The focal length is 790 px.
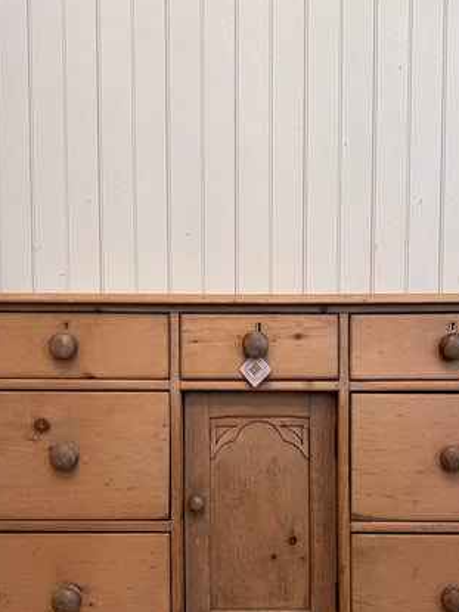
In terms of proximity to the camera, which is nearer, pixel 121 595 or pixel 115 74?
pixel 121 595

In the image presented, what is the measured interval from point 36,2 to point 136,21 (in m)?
0.27

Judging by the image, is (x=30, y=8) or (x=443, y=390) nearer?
(x=443, y=390)

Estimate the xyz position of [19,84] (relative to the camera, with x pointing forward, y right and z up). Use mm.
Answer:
(2167, -551, 580)

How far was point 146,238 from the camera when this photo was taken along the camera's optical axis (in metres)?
2.13

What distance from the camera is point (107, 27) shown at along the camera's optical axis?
215cm

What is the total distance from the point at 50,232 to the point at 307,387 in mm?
906

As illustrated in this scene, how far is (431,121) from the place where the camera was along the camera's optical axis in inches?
82.7

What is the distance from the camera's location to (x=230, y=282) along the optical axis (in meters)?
2.12

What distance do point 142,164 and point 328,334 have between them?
31.4 inches

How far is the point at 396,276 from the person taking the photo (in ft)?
6.87

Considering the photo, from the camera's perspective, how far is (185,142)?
213 cm

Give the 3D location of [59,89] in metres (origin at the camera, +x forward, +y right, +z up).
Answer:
(2.16, -0.45, 0.57)

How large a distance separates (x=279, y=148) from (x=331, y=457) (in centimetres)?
88

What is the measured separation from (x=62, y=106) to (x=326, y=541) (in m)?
1.32

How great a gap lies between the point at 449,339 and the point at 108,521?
0.79 meters

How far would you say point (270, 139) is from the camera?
212cm

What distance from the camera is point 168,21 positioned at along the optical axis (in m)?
2.14

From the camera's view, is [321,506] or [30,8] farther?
[30,8]

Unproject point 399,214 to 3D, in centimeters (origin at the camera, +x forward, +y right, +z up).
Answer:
(210, 45, 24)

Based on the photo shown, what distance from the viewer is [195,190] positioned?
2126 millimetres
